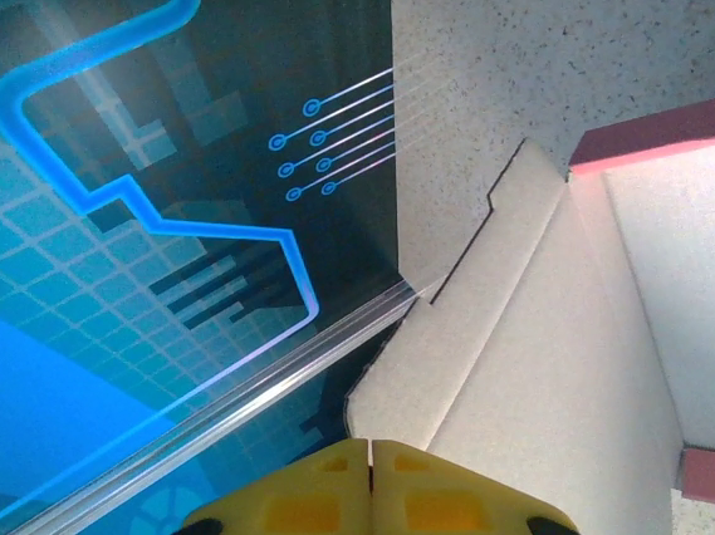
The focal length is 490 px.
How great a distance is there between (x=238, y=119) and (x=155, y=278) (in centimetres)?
18.2

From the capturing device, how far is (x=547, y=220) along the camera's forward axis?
15.3 cm

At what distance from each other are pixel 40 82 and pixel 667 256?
355 mm

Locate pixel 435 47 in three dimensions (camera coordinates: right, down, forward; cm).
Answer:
(6.0, -16.9, 38.1)

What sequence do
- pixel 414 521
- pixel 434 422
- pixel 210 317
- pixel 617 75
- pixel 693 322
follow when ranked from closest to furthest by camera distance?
pixel 414 521, pixel 434 422, pixel 693 322, pixel 617 75, pixel 210 317

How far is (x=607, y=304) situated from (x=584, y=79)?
15.2 cm

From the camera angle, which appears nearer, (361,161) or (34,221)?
(34,221)

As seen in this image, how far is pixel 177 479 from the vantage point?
71.4 cm

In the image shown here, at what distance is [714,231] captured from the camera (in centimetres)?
17.5

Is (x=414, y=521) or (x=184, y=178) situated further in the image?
(x=184, y=178)

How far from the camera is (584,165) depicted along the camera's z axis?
0.158m

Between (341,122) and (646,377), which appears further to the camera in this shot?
(341,122)

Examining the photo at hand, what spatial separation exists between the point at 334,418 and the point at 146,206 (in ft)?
1.478

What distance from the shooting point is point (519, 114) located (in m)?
0.339

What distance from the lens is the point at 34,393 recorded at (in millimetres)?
500

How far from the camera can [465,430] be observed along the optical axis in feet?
0.408

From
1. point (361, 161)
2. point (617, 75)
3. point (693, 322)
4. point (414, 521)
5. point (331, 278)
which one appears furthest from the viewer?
point (331, 278)

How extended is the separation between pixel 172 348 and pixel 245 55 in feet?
1.169

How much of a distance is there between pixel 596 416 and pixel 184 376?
0.561 metres

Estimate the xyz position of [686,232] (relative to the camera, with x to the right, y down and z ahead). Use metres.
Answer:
(0.123, -0.013, 0.181)

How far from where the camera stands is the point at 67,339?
0.473m

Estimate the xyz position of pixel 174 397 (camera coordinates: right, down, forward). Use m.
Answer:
(-0.248, 0.176, 0.662)

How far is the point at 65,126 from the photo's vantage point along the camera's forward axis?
0.333 metres
